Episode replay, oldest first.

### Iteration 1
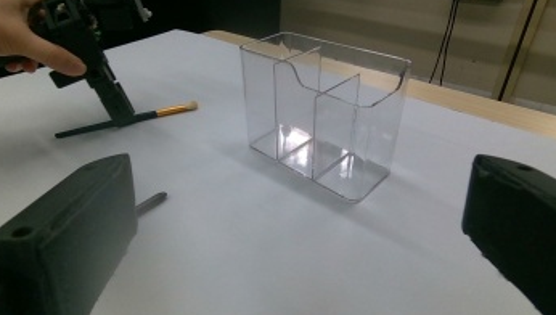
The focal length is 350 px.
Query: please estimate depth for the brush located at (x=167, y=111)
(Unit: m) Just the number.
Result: 0.404

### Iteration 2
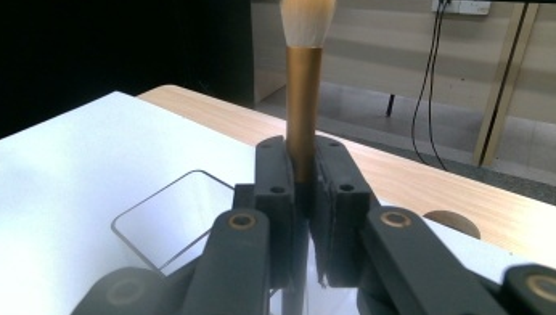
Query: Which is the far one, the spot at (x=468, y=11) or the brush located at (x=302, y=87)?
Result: spot at (x=468, y=11)

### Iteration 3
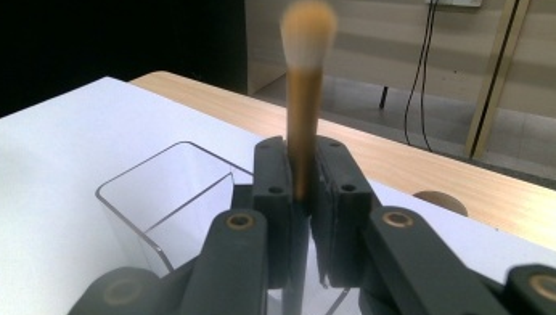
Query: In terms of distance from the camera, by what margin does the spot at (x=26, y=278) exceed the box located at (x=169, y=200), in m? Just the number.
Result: 0.044
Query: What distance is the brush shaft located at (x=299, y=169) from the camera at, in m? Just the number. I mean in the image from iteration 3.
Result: 0.094

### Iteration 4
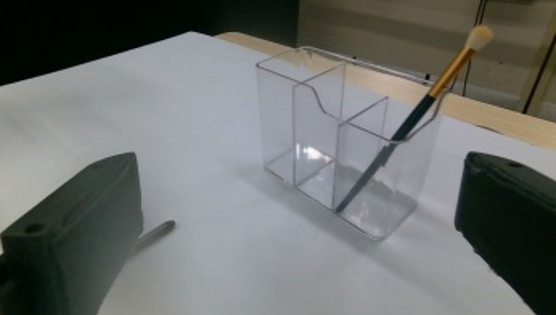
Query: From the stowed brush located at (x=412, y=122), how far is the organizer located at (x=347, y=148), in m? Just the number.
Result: 0.046
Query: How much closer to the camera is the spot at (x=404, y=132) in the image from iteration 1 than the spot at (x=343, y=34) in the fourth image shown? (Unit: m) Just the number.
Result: 1.314
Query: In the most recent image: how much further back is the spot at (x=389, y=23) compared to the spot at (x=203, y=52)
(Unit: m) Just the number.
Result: 0.905

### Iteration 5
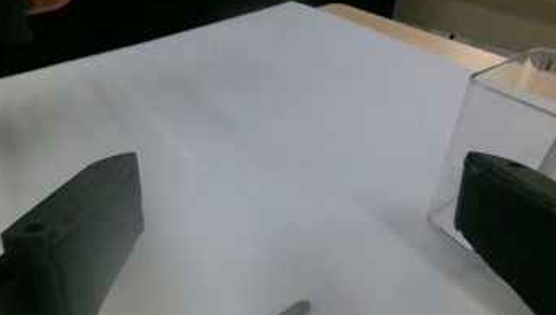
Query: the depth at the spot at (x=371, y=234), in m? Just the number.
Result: 0.222
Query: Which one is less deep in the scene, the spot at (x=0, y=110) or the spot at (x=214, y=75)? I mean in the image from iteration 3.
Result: spot at (x=0, y=110)

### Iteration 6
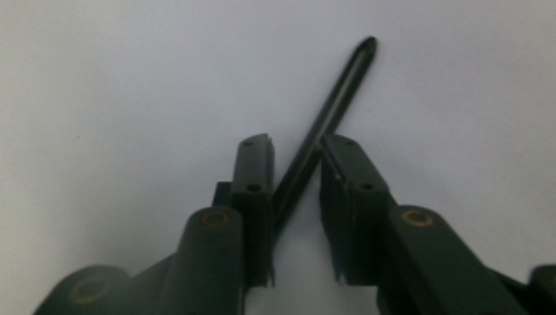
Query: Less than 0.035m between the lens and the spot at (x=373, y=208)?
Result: nope
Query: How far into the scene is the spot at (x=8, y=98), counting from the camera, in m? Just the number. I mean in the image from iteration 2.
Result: 0.985
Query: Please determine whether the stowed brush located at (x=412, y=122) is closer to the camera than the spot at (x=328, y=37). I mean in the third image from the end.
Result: yep
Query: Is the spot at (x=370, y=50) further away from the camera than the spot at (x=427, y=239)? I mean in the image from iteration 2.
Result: yep
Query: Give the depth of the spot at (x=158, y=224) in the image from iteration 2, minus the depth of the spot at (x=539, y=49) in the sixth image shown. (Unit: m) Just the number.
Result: 0.079
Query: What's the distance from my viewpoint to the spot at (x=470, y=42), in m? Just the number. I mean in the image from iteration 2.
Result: 1.181
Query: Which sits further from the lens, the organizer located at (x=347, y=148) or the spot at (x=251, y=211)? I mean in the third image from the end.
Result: spot at (x=251, y=211)
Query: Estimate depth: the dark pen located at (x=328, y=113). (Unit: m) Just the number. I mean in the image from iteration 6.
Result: 0.112
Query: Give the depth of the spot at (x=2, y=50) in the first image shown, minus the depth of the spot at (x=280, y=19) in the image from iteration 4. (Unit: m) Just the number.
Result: -1.059
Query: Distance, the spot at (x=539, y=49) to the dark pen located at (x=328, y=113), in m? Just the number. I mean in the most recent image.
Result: 0.073
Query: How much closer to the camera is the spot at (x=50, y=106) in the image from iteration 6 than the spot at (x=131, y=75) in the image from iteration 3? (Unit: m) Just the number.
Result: 1.082
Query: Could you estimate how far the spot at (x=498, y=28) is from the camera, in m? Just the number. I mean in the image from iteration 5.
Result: 1.322
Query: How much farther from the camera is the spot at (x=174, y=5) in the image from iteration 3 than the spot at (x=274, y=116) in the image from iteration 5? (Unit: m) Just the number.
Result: 1.015
